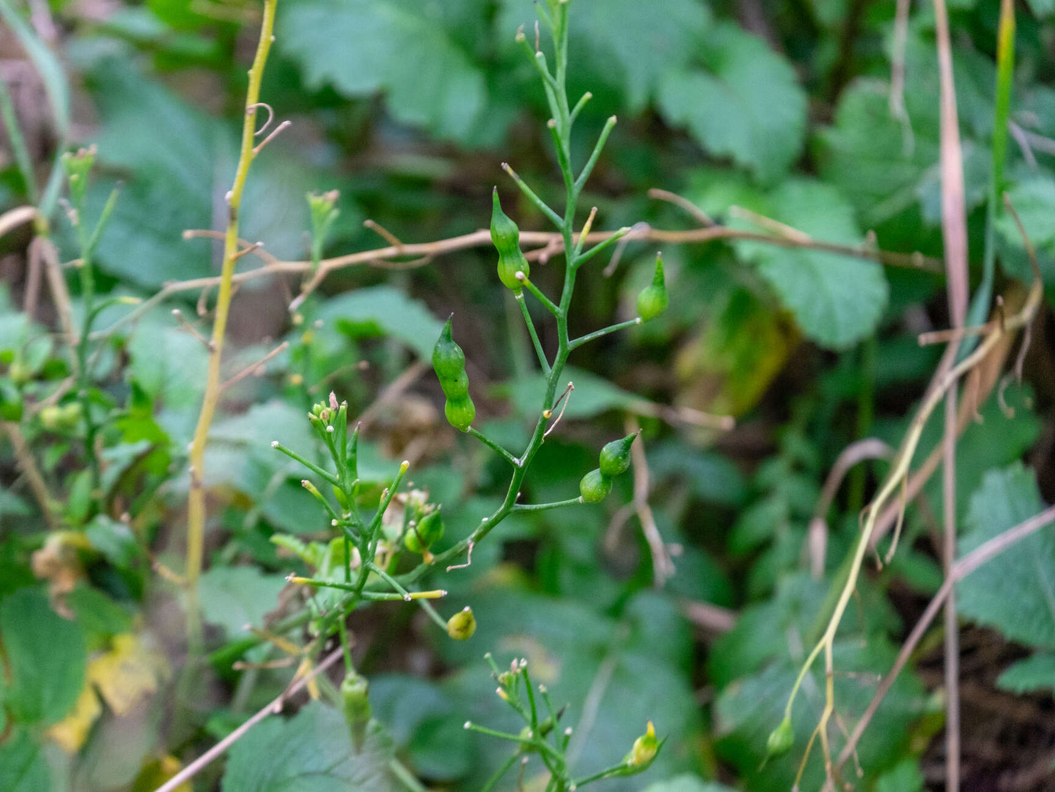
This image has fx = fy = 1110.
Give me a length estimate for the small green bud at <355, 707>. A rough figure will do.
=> 0.02 meters
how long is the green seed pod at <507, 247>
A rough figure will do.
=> 0.02 meters
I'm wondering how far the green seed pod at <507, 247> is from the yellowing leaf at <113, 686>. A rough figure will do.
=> 0.19 meters
